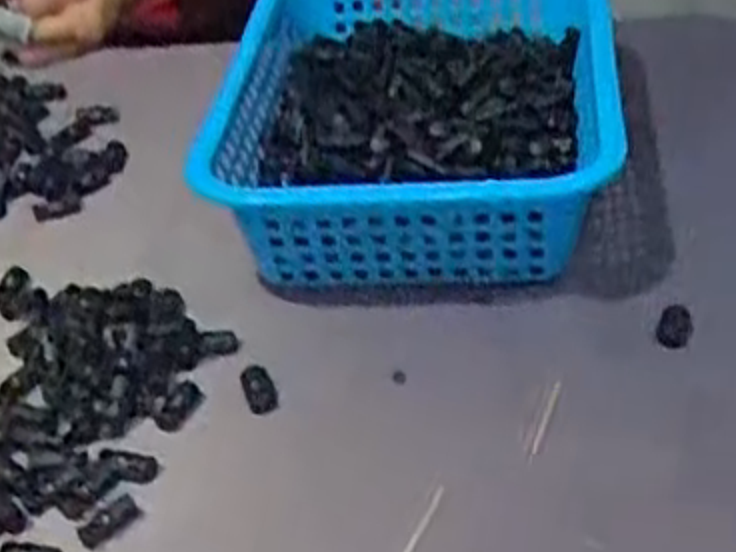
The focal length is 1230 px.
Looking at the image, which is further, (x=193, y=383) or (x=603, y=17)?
(x=603, y=17)

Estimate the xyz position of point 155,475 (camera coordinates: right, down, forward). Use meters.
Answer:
(-0.097, 0.091, 0.564)

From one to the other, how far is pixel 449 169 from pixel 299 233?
9.0 centimetres

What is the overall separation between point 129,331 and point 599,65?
288 millimetres

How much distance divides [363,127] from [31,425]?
0.237 meters

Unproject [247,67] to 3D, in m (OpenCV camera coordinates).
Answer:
(-0.070, -0.120, 0.718)

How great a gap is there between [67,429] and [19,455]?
25mm

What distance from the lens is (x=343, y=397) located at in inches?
23.66

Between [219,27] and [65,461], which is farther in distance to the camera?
[219,27]

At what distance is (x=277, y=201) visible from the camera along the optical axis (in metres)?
0.615

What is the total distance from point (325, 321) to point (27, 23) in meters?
0.411

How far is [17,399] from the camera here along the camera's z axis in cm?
60.7

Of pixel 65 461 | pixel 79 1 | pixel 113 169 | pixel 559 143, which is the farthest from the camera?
pixel 79 1

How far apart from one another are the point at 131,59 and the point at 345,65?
256 millimetres

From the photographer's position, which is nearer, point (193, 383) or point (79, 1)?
point (193, 383)

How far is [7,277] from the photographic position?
69.4 centimetres

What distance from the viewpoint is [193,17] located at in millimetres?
1108

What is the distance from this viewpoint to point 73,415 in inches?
23.42

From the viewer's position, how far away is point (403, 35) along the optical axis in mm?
795

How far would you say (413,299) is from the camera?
0.655 m

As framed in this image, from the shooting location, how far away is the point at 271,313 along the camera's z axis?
2.133 ft

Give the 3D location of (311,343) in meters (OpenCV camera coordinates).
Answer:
(-0.029, 0.034, 0.621)

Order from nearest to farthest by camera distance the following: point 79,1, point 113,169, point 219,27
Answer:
point 113,169 < point 79,1 < point 219,27
